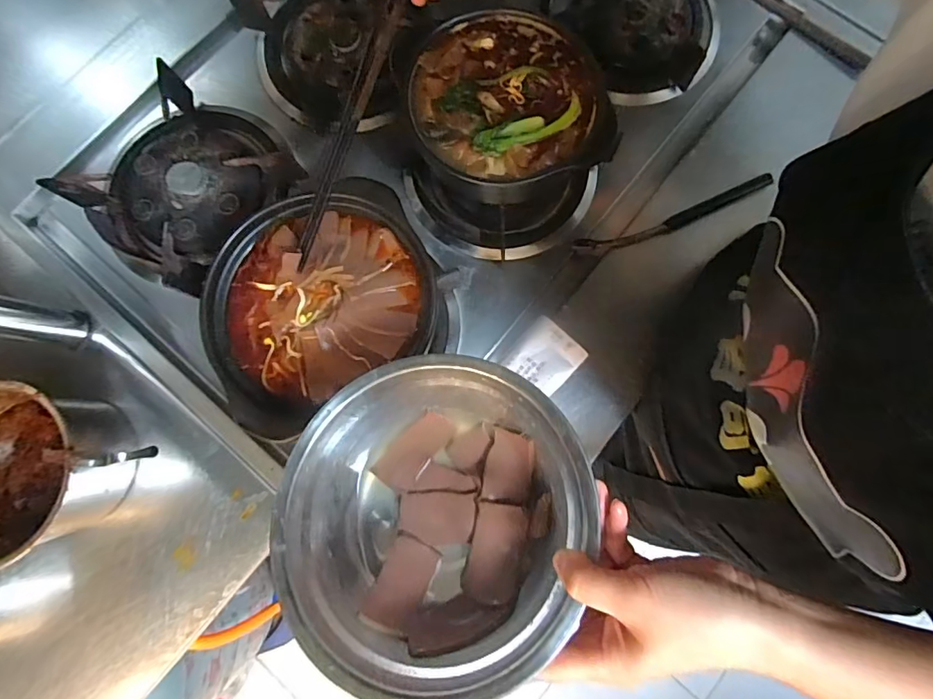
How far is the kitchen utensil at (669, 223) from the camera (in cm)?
56.0
